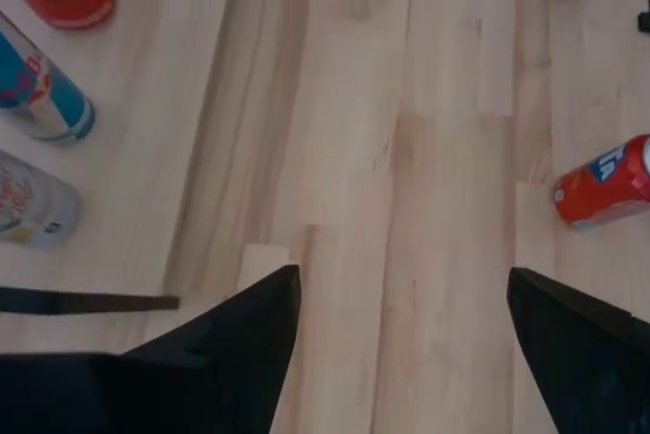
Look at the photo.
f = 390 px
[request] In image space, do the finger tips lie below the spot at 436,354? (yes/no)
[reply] No.
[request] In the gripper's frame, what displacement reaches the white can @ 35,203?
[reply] Left: 23.9 cm; down: 2.1 cm; forward: 14.7 cm.
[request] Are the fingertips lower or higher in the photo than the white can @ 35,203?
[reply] Lower.
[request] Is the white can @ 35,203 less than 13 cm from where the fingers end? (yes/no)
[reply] No.
